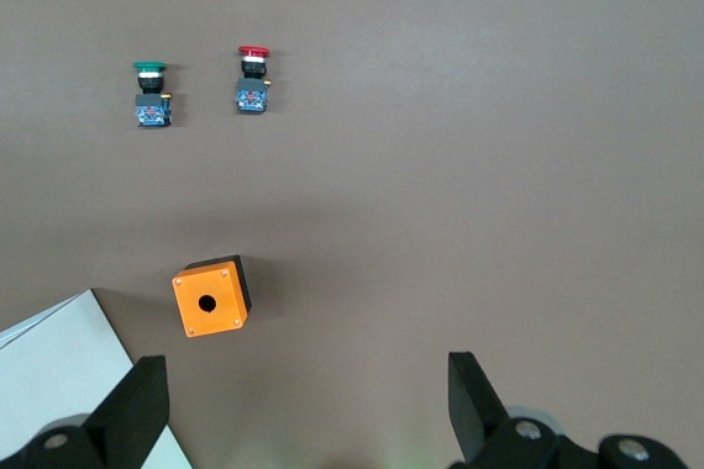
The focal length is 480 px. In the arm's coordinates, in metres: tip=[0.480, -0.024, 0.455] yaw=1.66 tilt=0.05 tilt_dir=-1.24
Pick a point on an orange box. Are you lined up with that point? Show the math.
Orange box: at (211, 294)
Where the gripper would land: (344, 189)
Error right in the image ≈ -0.160 m
Error up in the image ≈ -0.118 m
Image right, in the arm's axes = (cos(yaw), sin(yaw)) = (cos(1.66), sin(1.66)) = (-0.089, 0.996)
Image up, in the arm's axes = (-sin(yaw), cos(yaw)) = (-0.996, -0.089)
Move = error right * image right + error up * image up = -0.160 * (-0.089, 0.996) + (-0.118) * (-0.996, -0.089) = (0.132, -0.149) m
Target = tip + move = (0.480, -0.024) + (0.132, -0.149) = (0.612, -0.173) m
Distance to move = sqrt(0.132^2 + (-0.149)^2) = 0.199 m
Lined up (within 0.02 m)? 0.199 >= 0.02, so no
